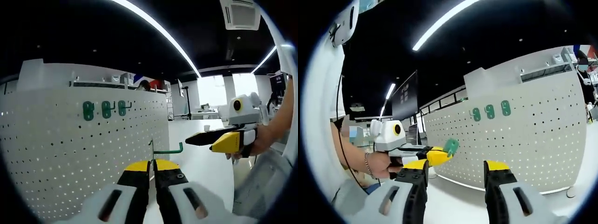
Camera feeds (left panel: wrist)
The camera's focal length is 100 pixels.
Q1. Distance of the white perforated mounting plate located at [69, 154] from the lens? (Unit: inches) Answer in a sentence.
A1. The camera sees the white perforated mounting plate located at [69, 154] at a depth of 5.8 in.

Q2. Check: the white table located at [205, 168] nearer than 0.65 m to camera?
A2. Yes

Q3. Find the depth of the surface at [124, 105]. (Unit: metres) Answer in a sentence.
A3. Relative to the camera, the surface at [124, 105] sits at a depth of 0.282 m.

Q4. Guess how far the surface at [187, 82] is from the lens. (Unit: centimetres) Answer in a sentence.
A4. In this image, the depth of the surface at [187, 82] is roughly 543.9 cm.

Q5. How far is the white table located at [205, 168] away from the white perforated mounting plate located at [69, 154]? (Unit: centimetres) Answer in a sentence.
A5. A straight line from the white table located at [205, 168] to the white perforated mounting plate located at [69, 154] would be 52.8 cm long.

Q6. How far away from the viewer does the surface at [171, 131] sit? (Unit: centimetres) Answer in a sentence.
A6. The surface at [171, 131] lies at roughly 121.0 cm from the camera.

